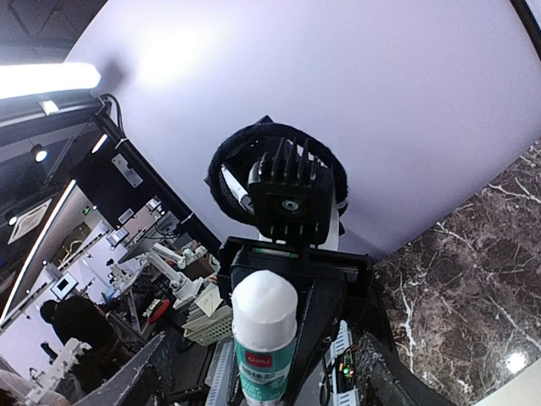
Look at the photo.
[request] At what distance from the camera does the spot at (258,85) appear? Round it.
[reply] roughly 0.58m
[request] Depth of the spot at (401,118) from the viewer? Round it.
[reply] roughly 0.56m
[request] Depth reading at the spot at (150,80)? Round it.
[reply] roughly 0.60m
[request] Length of the straight line joining the spot at (401,118) and the spot at (150,80)? Round it.
[reply] roughly 0.57m
[request] From the camera, how far is the spot at (480,366)? Round it.
[reply] roughly 0.28m
[request] Tell me the distance from the viewpoint to the spot at (32,343). Round it.
[reply] roughly 2.03m
[request] Let me know the depth of the spot at (318,127). Round it.
[reply] roughly 0.60m
